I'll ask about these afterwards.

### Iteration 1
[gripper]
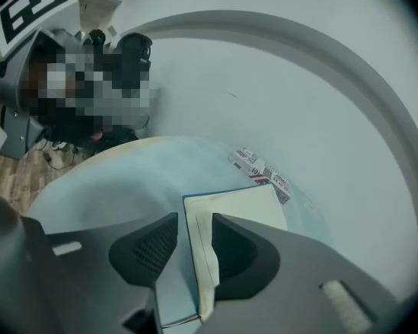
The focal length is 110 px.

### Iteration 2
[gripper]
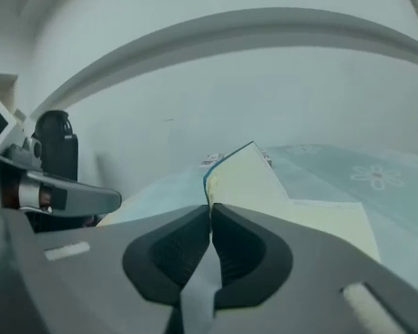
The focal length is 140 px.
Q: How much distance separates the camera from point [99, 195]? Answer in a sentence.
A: The camera is 11.7 centimetres from point [99, 195].
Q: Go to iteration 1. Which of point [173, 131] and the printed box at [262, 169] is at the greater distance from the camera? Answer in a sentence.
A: Point [173, 131] is more distant.
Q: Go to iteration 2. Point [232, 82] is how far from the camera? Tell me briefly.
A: 67.3 centimetres.
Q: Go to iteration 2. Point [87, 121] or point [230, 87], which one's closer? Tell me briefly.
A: Closer: point [230, 87]
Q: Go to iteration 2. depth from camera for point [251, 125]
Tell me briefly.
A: Around 73.0 centimetres.
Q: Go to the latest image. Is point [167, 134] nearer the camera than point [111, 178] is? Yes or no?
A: Yes.
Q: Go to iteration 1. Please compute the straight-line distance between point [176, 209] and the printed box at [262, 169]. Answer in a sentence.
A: I'd say 33.8 centimetres.
